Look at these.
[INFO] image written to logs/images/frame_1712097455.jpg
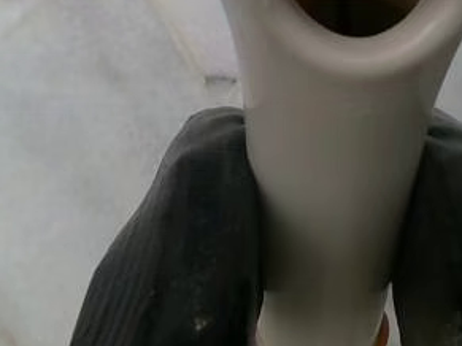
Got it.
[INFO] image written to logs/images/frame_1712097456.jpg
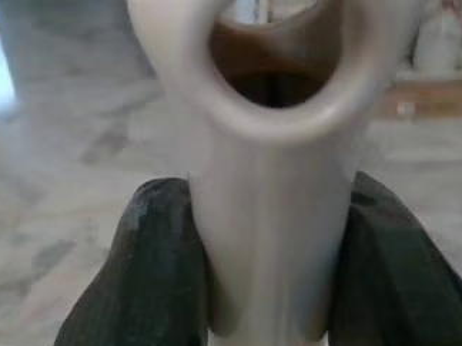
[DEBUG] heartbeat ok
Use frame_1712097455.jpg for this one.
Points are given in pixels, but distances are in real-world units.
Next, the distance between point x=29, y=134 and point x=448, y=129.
638 mm
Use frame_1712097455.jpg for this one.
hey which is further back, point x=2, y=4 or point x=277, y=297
point x=2, y=4
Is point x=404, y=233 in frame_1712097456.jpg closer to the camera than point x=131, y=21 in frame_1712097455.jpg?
yep
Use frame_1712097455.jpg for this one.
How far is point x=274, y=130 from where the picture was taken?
70 mm
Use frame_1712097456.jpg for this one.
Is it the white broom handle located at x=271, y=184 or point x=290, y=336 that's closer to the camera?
the white broom handle located at x=271, y=184
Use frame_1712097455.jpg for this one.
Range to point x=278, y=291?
91 mm
